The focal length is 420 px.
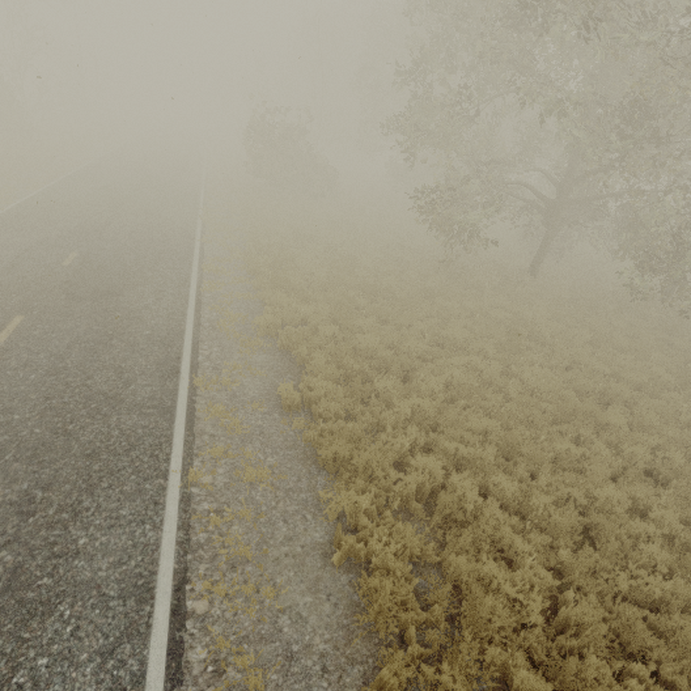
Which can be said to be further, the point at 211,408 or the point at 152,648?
the point at 211,408

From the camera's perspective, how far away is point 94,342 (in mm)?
9470

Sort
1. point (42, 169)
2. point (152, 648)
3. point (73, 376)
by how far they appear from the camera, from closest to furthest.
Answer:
point (152, 648) < point (73, 376) < point (42, 169)

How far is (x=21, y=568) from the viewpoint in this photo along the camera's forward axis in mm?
5136

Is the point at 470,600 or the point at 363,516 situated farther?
the point at 363,516

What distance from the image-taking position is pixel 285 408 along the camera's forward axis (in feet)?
28.3

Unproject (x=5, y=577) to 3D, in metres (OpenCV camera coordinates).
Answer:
(-3.89, 2.66, 5.02)

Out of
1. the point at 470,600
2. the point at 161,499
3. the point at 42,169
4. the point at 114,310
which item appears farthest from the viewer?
the point at 42,169

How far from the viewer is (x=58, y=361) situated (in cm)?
864

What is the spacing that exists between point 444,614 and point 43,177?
91.8ft

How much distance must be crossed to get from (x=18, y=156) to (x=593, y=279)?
32.7 meters

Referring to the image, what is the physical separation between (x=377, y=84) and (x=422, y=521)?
3168 centimetres

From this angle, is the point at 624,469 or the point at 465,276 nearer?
the point at 624,469

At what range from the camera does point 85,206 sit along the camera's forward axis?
1869 cm

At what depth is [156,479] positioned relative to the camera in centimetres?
658

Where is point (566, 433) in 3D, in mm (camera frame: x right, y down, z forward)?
(5052, 2009, 9480)

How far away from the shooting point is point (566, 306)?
1650 cm

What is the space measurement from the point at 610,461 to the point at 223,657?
25.7 ft

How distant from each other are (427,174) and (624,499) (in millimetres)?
31970

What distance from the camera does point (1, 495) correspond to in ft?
19.4

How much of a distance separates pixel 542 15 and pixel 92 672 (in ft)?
49.8
